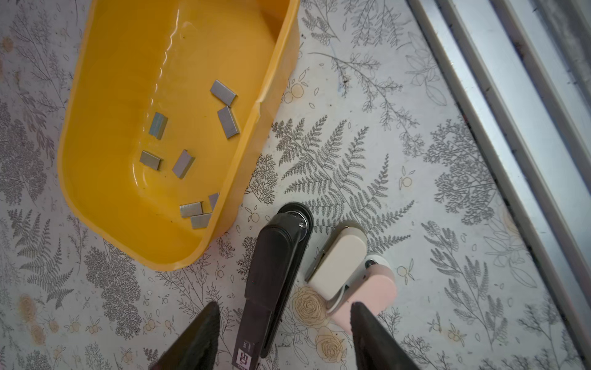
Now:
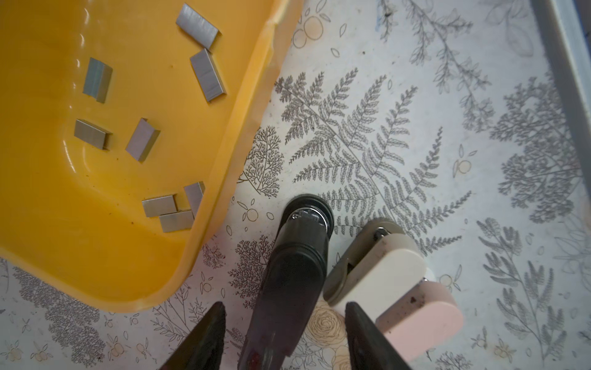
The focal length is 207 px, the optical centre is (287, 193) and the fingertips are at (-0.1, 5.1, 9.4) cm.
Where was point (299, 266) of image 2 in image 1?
[275, 239]
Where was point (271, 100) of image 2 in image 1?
[269, 136]
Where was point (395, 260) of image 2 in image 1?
[345, 243]
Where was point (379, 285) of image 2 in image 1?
[337, 263]
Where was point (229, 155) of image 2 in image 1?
[235, 172]
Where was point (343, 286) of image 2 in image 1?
[316, 268]
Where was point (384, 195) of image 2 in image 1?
[350, 203]
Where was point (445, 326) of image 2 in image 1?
[385, 296]
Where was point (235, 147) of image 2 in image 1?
[238, 166]
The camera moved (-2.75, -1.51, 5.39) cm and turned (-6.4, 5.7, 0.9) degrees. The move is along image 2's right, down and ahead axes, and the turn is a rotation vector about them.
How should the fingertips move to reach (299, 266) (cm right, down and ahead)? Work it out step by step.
Match in image 1: (275, 239)
Lens distortion: small
Corrected for the turn = (275, 239) rotated by (6.4, -5.7, -0.9) degrees = (255, 216)
Shift in y = 216 − 266 = -50 px
Pixels from centre = 216 − 193 = 23 px
Depth = (focal length × move down − pixels from centre × move ahead) ÷ shift = (207 × (-1.51) − 23 × 5.39) ÷ (-50) = (-312.57 − 123.97) ÷ (-50) = -436.54 ÷ (-50) = 8.7 cm
Right of the camera ≈ 0.5 cm
Down from the camera ≈ 2.9 cm
Offset = (right, down, depth) − fingertips = (0.5, 2.9, 8.7) − (-0.1, 5.1, 9.4) = (0.6, -2.2, -0.7) cm
Between the fingers? no
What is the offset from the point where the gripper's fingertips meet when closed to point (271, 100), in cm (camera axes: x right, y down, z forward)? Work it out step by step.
Match in image 1: (269, 136)
Lens distortion: small
Corrected for the turn = (269, 136) rotated by (6.4, -5.7, -0.9) degrees = (246, 110)
Shift in x = 246 − 271 = -25 px
Pixels from centre = 246 − 287 = -41 px
Depth = (focal length × move right − pixels from centre × move ahead) ÷ shift = (207 × (-2.75) − (-41) × 5.39) ÷ (-25) = (-569.25 − (-220.99)) ÷ (-25) = -348.26 ÷ (-25) = 13.9 cm
Right of the camera ≈ -1.1 cm
Down from the camera ≈ -5.9 cm
Offset = (right, down, depth) − fingertips = (-1.1, -5.9, 13.9) − (-0.1, 5.1, 9.4) = (-1.0, -11.0, 4.5) cm
Between the fingers? no
